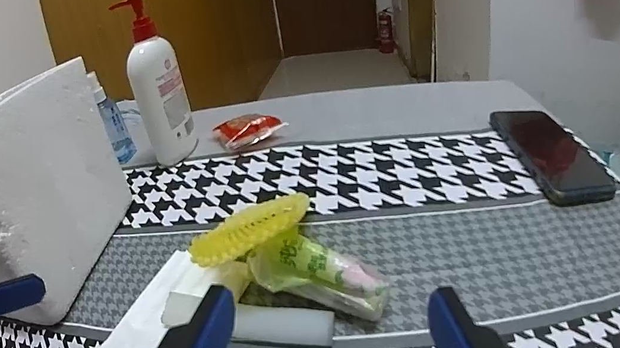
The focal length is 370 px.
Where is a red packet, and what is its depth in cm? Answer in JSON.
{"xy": [246, 129], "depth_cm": 38.5}
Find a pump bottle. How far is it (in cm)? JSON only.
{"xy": [160, 96], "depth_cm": 35.1}
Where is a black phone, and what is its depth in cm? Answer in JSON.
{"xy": [552, 156], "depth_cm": 29.5}
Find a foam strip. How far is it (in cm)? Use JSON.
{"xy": [285, 328], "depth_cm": 19.3}
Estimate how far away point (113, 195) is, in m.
0.306
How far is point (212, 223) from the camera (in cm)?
29.8
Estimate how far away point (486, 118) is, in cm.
39.7
